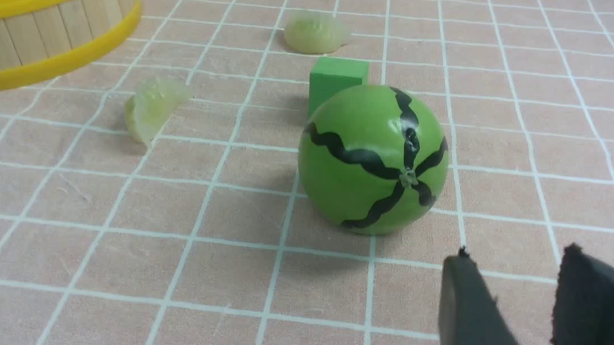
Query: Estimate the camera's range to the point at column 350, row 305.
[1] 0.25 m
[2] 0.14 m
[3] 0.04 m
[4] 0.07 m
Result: [1] 0.25 m
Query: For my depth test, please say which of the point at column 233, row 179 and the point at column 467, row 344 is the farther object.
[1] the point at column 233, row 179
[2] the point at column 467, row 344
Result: [1] the point at column 233, row 179
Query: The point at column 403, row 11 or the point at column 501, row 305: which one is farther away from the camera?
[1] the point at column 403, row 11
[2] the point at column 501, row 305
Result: [1] the point at column 403, row 11
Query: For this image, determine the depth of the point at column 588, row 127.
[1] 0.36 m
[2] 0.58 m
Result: [1] 0.36 m
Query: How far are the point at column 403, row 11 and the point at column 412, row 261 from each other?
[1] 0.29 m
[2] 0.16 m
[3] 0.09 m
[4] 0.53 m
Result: [1] 0.29 m
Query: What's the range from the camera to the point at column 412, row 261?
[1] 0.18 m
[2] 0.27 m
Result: [2] 0.27 m
